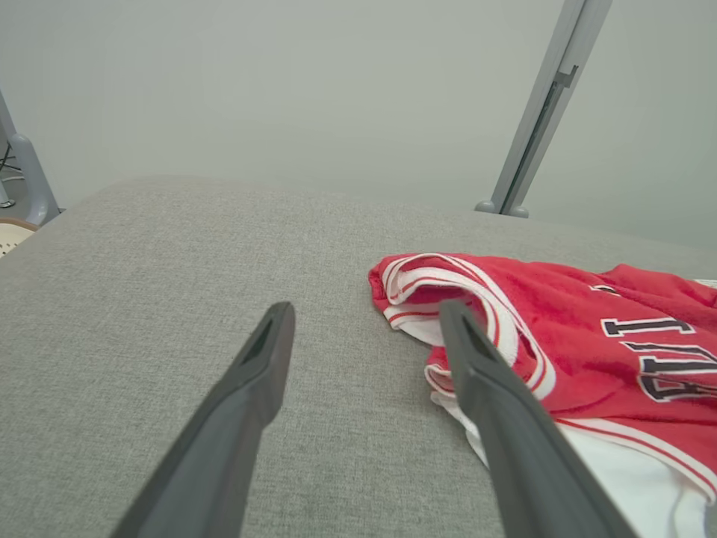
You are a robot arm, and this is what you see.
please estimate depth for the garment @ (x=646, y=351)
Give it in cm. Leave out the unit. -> 20.5
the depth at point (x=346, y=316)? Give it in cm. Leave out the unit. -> 25.6
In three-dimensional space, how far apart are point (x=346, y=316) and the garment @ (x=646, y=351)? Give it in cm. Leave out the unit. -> 18.8
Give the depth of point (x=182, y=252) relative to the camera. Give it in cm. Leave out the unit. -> 30.7
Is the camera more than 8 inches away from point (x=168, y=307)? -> yes
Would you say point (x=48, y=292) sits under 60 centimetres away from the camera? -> yes
